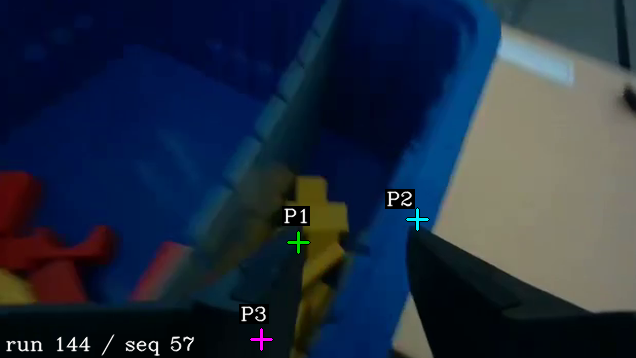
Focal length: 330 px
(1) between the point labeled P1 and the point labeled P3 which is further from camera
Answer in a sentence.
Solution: Of the point labeled P1 and the point labeled P3, the one farther from the camera is the point labeled P1.
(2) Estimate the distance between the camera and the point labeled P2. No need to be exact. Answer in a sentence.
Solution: Along the camera's viewing axis, the point labeled P2 is 0.13 metres out.
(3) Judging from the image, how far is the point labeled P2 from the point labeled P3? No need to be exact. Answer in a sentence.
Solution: The point labeled P2 and the point labeled P3 sit about 0.09 metres from each other.
